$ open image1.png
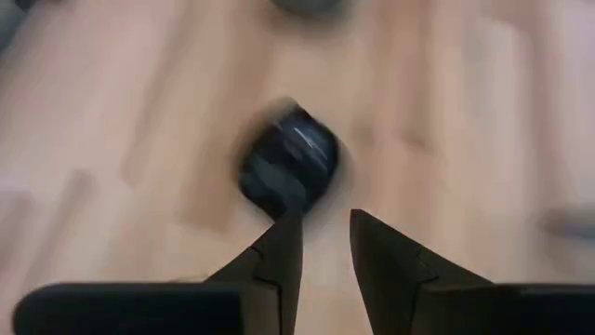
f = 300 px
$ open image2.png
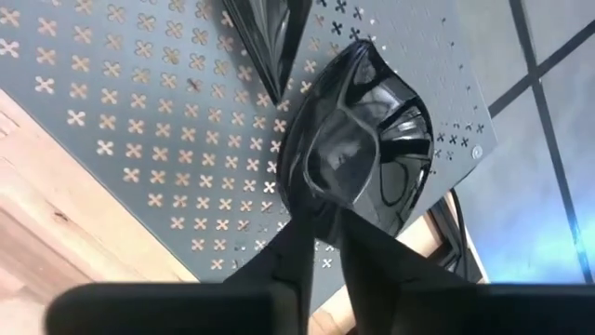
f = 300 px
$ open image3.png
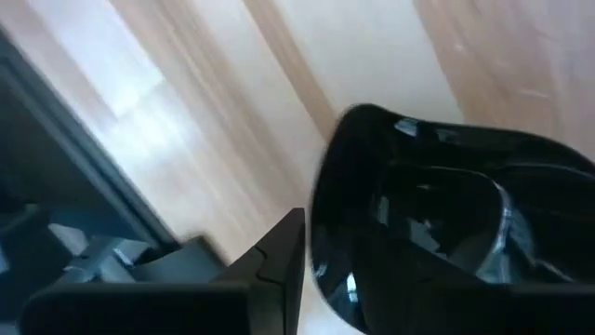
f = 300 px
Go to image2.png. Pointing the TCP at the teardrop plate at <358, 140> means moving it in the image up.
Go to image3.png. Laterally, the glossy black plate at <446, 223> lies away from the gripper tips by 0.043 m to the right.
